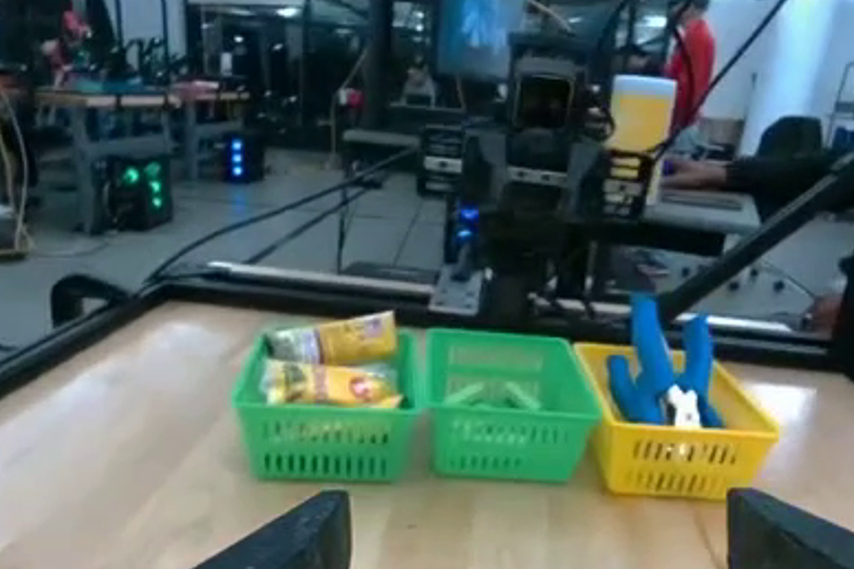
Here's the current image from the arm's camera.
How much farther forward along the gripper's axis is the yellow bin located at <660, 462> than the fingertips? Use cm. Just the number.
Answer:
31.6
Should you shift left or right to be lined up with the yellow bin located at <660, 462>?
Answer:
right
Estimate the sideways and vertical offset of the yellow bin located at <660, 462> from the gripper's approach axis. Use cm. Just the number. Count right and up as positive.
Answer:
[11.2, -14.4]
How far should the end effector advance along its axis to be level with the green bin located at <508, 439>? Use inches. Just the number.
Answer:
12.7
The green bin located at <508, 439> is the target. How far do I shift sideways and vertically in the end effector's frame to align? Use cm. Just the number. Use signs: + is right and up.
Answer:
[1.5, -13.1]
